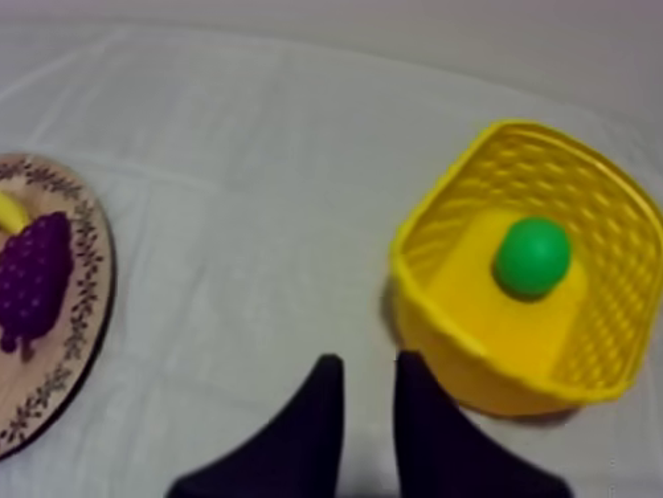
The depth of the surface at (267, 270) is 40.6 cm.
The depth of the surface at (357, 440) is 34.1 cm.
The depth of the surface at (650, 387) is 36.7 cm.
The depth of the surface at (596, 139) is 51.3 cm.
